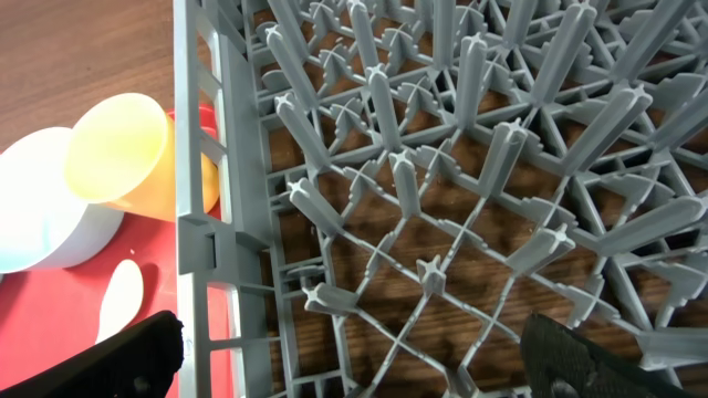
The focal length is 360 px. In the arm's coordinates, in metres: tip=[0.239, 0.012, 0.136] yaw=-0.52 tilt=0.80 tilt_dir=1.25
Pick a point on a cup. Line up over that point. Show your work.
Cup: pixel (116, 149)
Going straight down, the gripper lands at: (396, 329)
Error right in the image ≈ -0.189 m
Error up in the image ≈ 0.119 m
Image right, in the arm's axes = (cos(yaw), sin(yaw)) = (cos(-0.52), sin(-0.52)) = (0.868, -0.497)
Image up, in the arm's axes = (-sin(yaw), cos(yaw)) = (0.497, 0.868)
Move = error right × image right + error up × image up = -0.189 × (0.868, -0.497) + 0.119 × (0.497, 0.868) = (-0.105, 0.197) m
Target = tip + move = (0.239, 0.012) + (-0.105, 0.197) = (0.134, 0.209) m
Distance to move = √((-0.105)² + 0.197²) = 0.223 m
Lined up before the move (within 0.02 m)? 0.223 ≥ 0.02, so no
